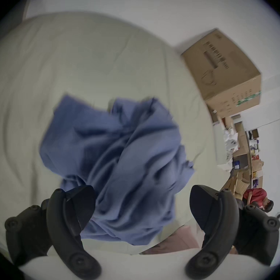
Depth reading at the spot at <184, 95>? 42.5 cm.
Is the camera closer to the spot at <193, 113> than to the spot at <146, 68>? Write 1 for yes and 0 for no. 0
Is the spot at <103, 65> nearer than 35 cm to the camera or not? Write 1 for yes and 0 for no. 1
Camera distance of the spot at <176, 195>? 25.9 cm.
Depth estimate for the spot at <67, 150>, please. 14.6 cm.
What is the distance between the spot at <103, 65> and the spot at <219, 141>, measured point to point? 71.6 cm.
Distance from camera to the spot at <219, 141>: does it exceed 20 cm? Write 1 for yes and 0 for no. 1
